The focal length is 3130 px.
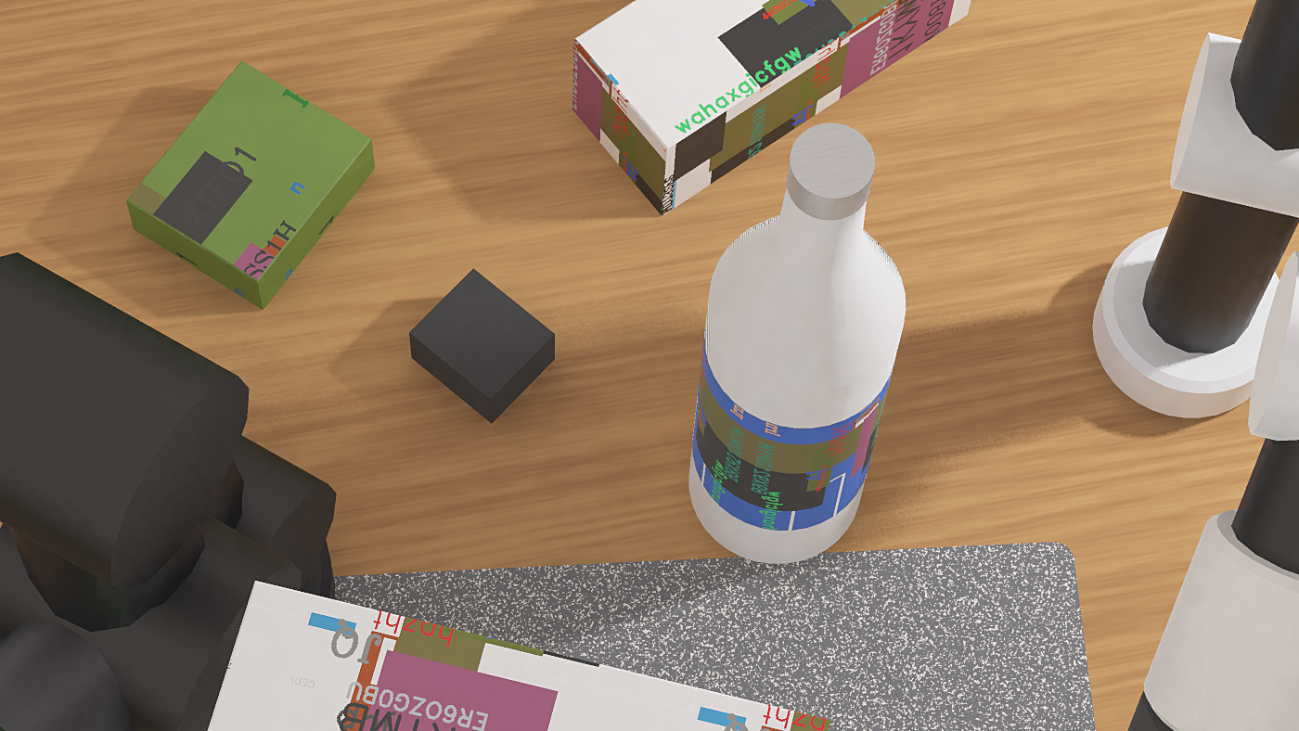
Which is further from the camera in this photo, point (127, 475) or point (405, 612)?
point (405, 612)

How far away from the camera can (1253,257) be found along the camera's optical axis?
128.1cm

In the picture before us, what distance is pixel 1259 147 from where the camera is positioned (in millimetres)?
1203

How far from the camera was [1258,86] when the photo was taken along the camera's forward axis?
118.1 cm

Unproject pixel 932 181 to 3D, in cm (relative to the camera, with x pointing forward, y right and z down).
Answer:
(143.8, 13.0, -8.5)

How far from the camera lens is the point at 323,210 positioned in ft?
4.590

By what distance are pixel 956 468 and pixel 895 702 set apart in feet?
0.370

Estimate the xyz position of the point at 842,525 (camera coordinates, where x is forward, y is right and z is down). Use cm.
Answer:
(134.8, 8.3, 6.9)

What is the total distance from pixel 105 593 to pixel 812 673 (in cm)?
35.5

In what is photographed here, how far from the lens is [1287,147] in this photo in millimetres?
1200

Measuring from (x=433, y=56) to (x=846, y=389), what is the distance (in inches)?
13.86

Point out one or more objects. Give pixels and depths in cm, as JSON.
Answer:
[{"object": "bottle", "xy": [796, 361], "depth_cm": 117.8}]

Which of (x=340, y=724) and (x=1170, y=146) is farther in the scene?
(x=1170, y=146)

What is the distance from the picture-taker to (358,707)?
39.86 inches

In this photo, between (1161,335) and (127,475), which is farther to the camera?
(1161,335)

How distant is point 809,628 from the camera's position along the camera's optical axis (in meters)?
1.346

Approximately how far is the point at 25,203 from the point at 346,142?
151mm

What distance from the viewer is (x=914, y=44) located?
57.51 inches
